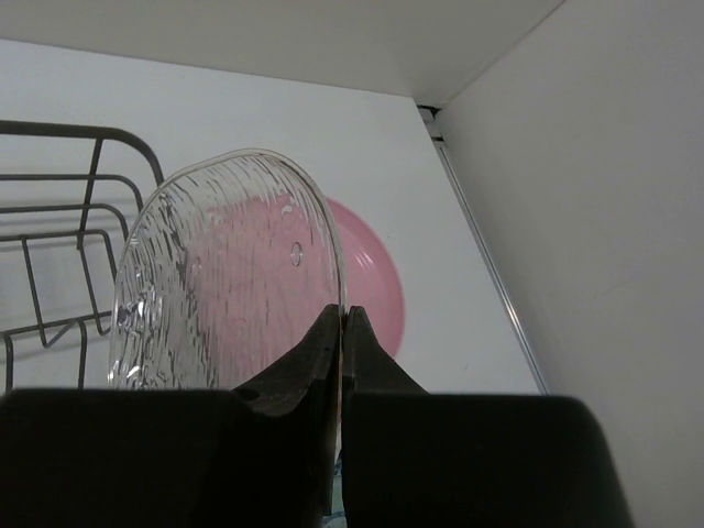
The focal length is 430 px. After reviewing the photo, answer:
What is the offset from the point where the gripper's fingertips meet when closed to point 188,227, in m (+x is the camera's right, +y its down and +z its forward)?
(-0.075, -0.035, 0.051)

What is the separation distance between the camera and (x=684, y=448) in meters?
0.496

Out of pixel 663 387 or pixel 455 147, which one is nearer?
pixel 663 387

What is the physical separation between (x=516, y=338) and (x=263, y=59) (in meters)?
0.453

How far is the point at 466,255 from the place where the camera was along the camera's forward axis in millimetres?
568

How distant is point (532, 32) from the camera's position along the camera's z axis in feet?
1.874

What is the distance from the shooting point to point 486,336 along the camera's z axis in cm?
53.1

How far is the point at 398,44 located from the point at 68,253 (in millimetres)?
410

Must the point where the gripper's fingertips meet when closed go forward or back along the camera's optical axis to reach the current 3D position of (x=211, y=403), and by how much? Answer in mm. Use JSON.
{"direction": "back", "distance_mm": 116}

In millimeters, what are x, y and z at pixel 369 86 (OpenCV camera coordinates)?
(10, -231, 570)

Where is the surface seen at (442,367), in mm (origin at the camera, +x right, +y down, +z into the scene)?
(88, 117, 470)

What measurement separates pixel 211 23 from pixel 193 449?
0.442m

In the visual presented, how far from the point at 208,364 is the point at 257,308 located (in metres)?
0.036

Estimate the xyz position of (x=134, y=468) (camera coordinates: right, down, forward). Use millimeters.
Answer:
(-16, 15, 30)

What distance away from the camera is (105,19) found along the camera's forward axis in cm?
34.8

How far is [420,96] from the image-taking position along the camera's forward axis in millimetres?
638

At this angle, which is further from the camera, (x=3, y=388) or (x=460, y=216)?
(x=460, y=216)

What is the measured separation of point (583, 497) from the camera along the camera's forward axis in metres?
0.029

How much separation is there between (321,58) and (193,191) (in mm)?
350

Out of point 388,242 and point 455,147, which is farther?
point 455,147

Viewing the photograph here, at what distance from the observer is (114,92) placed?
36.9 cm

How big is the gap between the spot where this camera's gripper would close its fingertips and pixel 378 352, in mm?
50

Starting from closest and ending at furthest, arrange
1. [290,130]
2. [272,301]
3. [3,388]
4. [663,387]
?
[272,301] → [3,388] → [290,130] → [663,387]

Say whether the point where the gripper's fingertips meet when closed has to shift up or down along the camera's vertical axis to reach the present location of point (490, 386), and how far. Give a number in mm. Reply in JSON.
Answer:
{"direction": "down", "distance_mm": 128}

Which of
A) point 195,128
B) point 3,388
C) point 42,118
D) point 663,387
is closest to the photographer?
point 3,388

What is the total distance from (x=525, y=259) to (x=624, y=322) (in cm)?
15.0

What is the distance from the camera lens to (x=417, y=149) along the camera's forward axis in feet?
1.947
